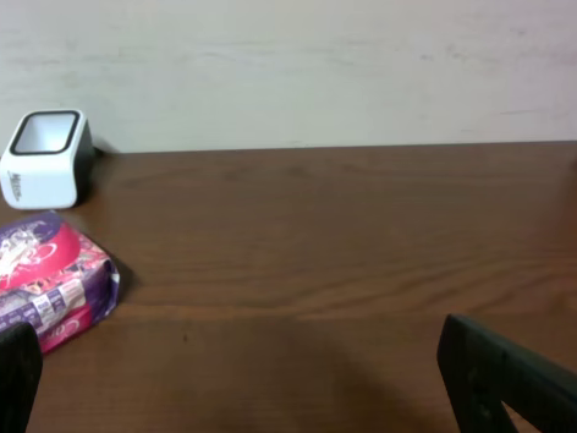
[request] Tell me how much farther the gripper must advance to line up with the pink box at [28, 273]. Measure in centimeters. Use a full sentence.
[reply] Only counting the approach direction, the pink box is forward of the fingertip plane by 17.0 centimeters.
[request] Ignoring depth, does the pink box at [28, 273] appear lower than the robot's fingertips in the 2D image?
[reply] No.
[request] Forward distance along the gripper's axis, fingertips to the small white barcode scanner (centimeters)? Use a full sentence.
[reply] Ignoring sideways offset, the small white barcode scanner is ahead of the fingertips along the gripper's axis by 35.5 centimeters.
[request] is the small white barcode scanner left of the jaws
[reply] Yes.
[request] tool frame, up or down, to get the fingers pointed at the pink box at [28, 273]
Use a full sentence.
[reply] In the gripper frame, pointing straight at the pink box at [28, 273] requires the gripper to move down.
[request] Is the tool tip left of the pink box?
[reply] No.
